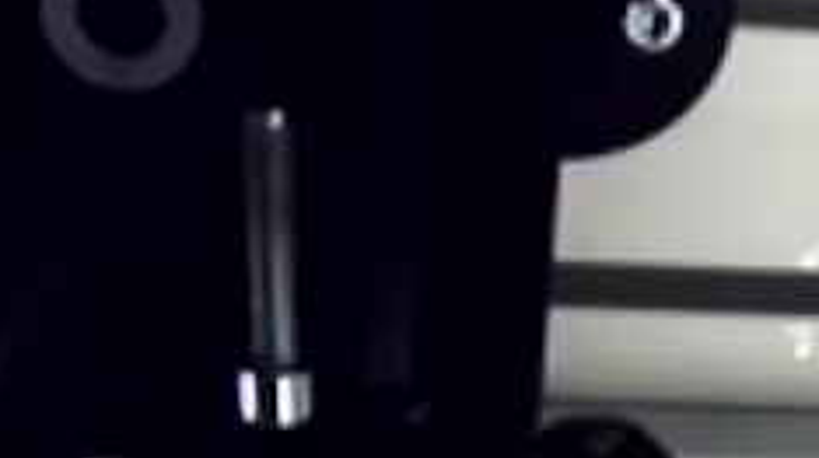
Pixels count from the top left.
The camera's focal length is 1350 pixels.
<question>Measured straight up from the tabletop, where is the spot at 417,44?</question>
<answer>around 0.0 cm</answer>
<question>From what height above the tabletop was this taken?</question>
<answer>around 17.1 cm</answer>
